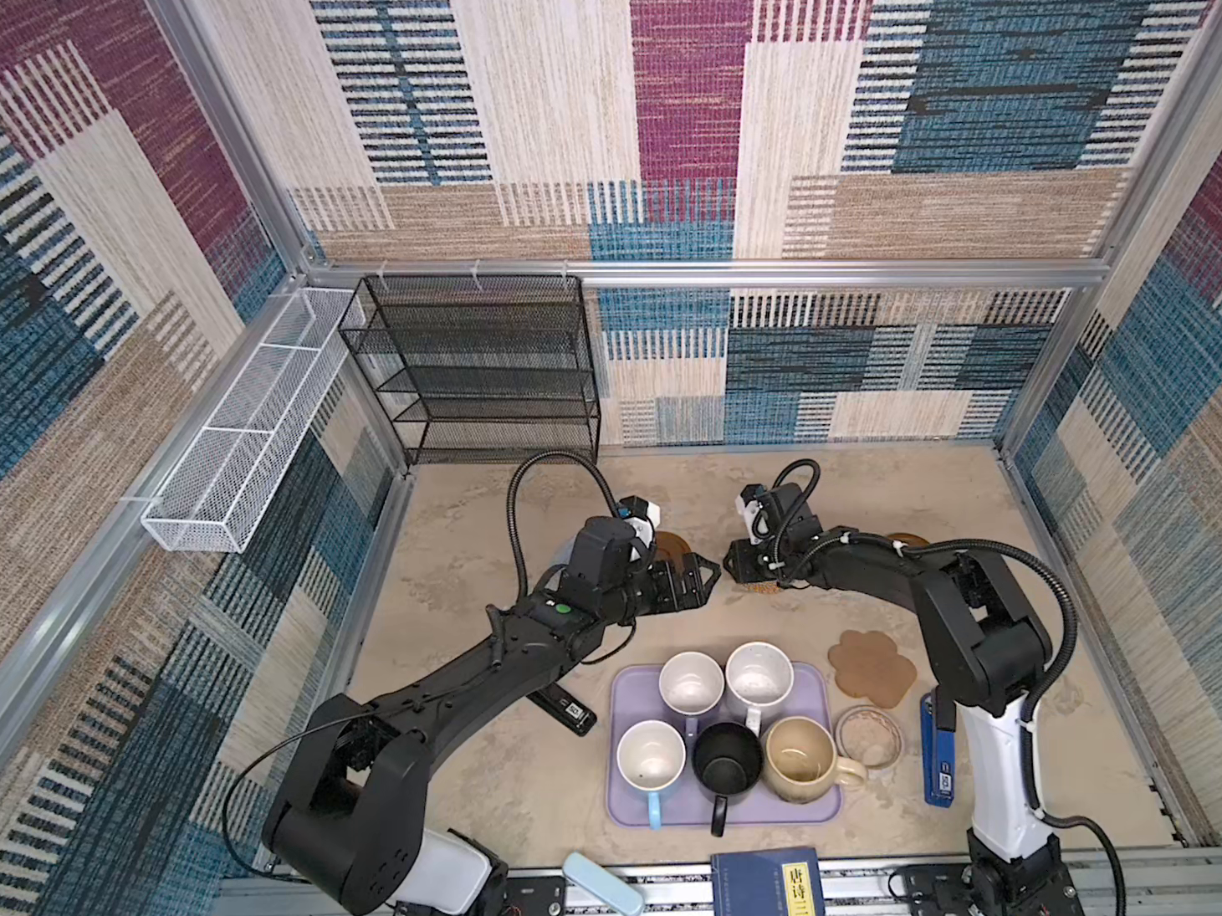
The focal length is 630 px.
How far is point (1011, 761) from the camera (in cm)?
60.5
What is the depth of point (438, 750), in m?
0.477
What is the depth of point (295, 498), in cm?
93.7
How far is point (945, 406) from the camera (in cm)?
120.8
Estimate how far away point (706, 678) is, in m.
0.875
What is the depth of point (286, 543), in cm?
91.3
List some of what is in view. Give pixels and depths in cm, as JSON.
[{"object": "white ceramic mug", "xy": [760, 677], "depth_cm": 91.1}, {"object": "brown flower-shaped coaster", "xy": [868, 665], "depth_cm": 93.4}, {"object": "white mug blue handle", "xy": [651, 754], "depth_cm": 84.9}, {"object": "white mug purple outside", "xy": [692, 684], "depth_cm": 90.0}, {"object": "black remote control", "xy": [572, 714], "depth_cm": 86.3}, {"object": "purple serving tray", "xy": [636, 693], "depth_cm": 91.3}]
